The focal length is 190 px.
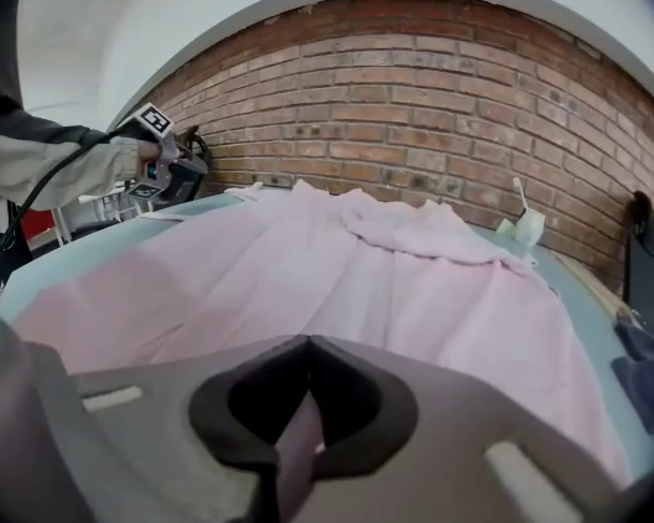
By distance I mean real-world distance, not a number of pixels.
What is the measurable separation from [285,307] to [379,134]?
0.543 m

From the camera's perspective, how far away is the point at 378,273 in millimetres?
206

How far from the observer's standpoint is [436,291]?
181 mm

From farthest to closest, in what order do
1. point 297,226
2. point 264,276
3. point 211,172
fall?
point 211,172 → point 297,226 → point 264,276

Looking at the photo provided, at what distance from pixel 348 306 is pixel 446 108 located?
0.575 m

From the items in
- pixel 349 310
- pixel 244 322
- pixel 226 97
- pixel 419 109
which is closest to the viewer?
pixel 244 322

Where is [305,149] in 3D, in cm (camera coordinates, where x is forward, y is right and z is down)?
(56.2, -7.0, -37.9)

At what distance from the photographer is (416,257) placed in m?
0.240

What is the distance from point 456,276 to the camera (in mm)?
207

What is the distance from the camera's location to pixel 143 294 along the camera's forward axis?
134 millimetres

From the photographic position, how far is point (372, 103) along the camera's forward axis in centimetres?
42.5

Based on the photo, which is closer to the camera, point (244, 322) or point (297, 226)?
point (244, 322)

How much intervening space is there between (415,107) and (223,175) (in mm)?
823

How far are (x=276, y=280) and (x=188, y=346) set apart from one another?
96 mm

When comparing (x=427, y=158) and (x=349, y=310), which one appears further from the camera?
(x=427, y=158)

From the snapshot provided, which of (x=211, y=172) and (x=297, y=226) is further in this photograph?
(x=211, y=172)

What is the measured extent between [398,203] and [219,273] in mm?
503

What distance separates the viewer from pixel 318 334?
0.435 feet

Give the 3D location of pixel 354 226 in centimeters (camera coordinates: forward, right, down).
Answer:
(28.9, 4.4, -5.5)

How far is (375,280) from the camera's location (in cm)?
19.4

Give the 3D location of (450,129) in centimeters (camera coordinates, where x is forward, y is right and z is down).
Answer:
(38.5, 34.1, -34.5)

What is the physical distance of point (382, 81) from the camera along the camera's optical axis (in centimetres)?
38.3

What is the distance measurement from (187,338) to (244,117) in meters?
0.821
